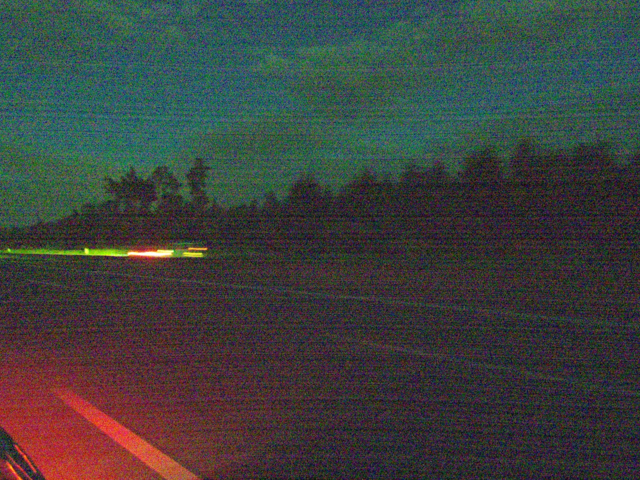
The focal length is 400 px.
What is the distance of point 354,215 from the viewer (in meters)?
68.2

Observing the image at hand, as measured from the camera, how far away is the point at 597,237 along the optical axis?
44071mm

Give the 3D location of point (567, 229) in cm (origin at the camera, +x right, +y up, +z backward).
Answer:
(2663, 116, -4332)

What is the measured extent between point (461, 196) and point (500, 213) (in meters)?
6.07

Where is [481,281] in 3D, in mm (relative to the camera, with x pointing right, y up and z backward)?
(3872, -977, -9636)

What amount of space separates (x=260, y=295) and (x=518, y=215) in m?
43.7

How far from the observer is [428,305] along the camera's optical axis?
9103mm

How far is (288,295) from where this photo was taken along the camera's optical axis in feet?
36.4

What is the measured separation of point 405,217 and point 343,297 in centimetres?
4810

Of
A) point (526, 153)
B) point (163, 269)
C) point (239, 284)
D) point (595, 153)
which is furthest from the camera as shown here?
point (526, 153)

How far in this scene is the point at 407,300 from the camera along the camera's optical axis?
9.94m

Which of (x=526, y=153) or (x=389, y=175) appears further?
(x=389, y=175)

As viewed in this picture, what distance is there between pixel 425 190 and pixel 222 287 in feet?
151

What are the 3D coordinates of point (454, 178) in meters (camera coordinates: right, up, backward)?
(20.24, 8.96, -60.20)

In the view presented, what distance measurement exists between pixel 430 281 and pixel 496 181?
46.0m

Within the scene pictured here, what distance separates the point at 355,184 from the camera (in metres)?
70.3

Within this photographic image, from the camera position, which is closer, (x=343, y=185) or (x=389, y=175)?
(x=389, y=175)

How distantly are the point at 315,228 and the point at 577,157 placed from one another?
42.1m

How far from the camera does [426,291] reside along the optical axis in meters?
10.4

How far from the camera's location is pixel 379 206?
200 feet

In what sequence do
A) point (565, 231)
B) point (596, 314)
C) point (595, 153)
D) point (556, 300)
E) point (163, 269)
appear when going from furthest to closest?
point (595, 153) → point (565, 231) → point (163, 269) → point (556, 300) → point (596, 314)

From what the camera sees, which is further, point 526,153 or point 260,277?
point 526,153

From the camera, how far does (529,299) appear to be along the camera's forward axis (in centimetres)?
876
